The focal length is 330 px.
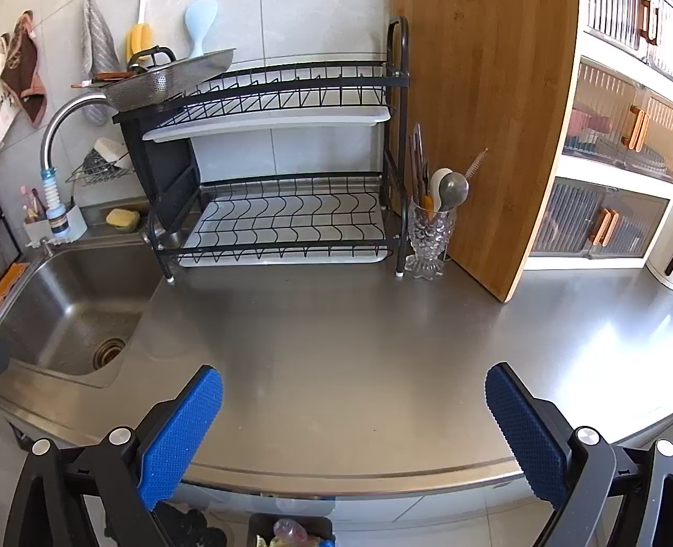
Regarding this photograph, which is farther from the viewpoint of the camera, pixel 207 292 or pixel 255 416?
pixel 207 292

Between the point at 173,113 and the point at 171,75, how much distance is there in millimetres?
215

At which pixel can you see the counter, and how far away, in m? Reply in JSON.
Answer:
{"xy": [352, 344], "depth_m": 0.431}

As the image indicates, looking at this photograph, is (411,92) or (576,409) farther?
(411,92)

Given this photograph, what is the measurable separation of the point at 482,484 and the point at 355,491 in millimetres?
142

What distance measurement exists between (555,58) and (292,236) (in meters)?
0.48

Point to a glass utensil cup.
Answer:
(429, 237)

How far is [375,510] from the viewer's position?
1.666 feet

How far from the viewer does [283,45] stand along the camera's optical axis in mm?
499

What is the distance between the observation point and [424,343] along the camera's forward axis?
0.42 m

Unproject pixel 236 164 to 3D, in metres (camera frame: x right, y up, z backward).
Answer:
(-0.221, 0.239, -0.663)

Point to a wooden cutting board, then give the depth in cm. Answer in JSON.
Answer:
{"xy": [489, 116], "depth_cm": 36.6}

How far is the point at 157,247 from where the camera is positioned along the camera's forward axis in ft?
1.60

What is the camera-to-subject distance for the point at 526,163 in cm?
34.5

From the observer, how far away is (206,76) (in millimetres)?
409

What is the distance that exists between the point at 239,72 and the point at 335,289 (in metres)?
0.45

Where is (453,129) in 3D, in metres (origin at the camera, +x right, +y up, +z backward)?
(0.174, 0.219, -0.437)

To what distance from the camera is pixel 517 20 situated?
0.26 meters

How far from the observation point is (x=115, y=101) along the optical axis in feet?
0.98

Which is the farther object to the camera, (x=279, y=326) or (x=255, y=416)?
(x=279, y=326)
